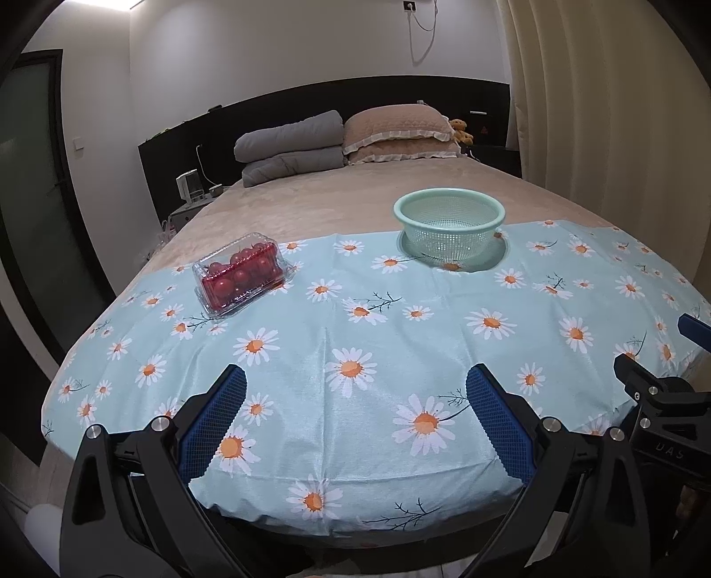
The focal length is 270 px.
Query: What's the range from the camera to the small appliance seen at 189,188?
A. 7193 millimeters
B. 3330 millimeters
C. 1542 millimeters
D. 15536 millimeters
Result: C
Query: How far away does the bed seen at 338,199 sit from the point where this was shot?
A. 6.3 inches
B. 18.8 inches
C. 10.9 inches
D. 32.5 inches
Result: D
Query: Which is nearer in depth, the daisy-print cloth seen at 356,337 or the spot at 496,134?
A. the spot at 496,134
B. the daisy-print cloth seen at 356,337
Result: B
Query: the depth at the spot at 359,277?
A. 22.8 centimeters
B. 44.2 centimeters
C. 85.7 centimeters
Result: B
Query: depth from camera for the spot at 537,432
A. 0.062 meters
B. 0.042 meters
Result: A
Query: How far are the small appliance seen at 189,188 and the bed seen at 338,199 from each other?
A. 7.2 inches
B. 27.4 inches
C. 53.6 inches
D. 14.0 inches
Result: C
